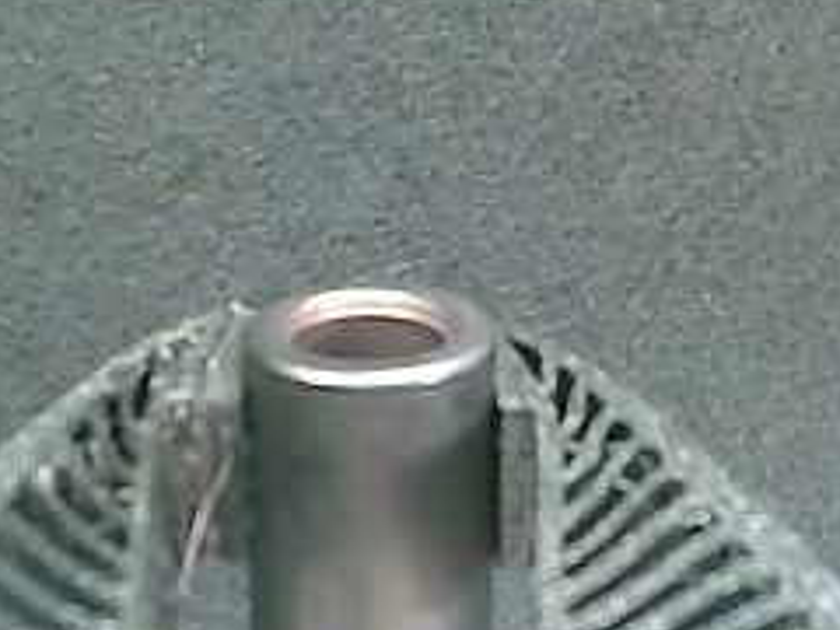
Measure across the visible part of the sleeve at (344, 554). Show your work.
True span ~ 2.0 cm
Opposite edges: (246, 554), (498, 554)
Apparent span = 498 - 246 = 252 px
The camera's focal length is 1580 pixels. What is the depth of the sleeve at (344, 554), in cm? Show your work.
Depth = focal length * true span / apparent span = 1580 * 2.0 / 252 = 12.5 cm
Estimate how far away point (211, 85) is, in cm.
18.6
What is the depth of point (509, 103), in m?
0.20
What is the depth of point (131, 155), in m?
0.18
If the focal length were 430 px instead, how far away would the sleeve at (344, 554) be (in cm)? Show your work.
Depth = focal length * true span / apparent span = 430 * 2.0 / 252 = 3.4 cm
